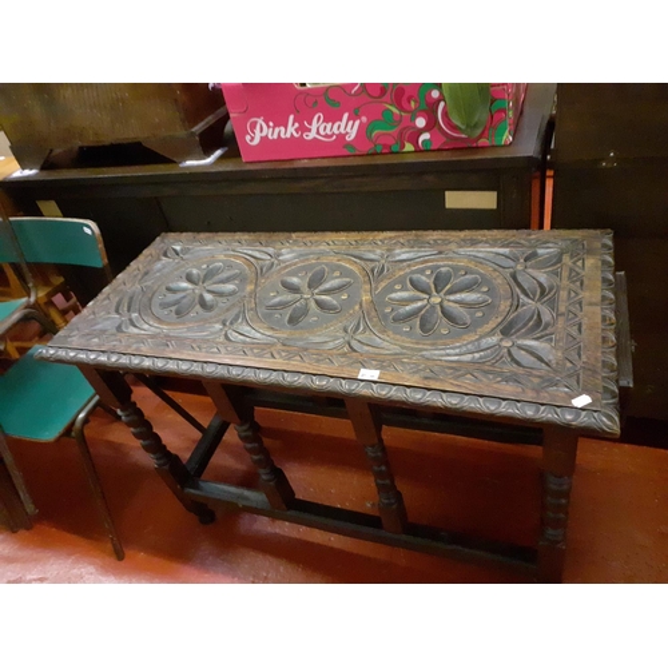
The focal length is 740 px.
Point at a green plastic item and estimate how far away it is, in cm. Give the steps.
Location: (59, 241)
Opposite edges: (14, 230), (100, 250)
Size in the image = √((100 − 14)² + (250 − 230)²) = 88 px
Physical size ≈ 20.8 cm
Distance from the camera = focal length × physical size / size in the image = 740 × 20.8 / 88 = 174.9 cm
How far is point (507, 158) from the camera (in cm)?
136.5
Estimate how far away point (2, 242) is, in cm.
180.3
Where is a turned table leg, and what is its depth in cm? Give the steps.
Location: (556, 500)
Opposite edges: (549, 581), (561, 428)
Size in the image = √((561 − 549)² + (581 − 428)²) = 153 px
Physical size ≈ 25.4 cm
Distance from the camera = focal length × physical size / size in the image = 740 × 25.4 / 153 = 122.8 cm
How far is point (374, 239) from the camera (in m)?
1.462
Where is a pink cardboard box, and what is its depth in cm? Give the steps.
Location: (369, 118)
Opposite edges: (233, 120), (519, 115)
Size in the image = √((519 − 233)² + (120 − 115)²) = 286 px
Physical size ≈ 55.4 cm
Distance from the camera = focal length × physical size / size in the image = 740 × 55.4 / 286 = 143.3 cm
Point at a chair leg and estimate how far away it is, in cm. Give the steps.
Location: (95, 477)
Opposite edges: (79, 413), (119, 560)
Size in the image = √((119 − 79)² + (560 − 413)²) = 152 px
Physical size ≈ 33.6 cm
Distance from the camera = focal length × physical size / size in the image = 740 × 33.6 / 152 = 163.6 cm
